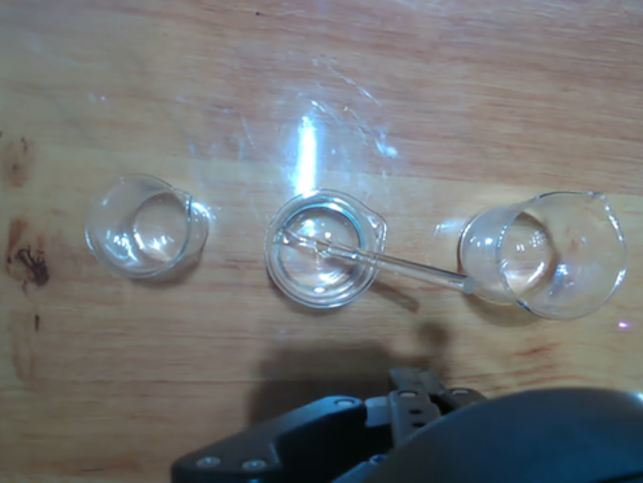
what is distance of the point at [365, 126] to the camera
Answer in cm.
51.0 cm
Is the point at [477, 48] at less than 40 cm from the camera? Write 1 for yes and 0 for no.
0
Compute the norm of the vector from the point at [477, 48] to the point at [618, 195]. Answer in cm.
17.1 cm
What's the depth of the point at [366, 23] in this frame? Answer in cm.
50.9 cm
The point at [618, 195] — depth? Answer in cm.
51.8 cm
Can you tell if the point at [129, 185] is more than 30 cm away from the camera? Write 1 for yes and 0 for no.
1
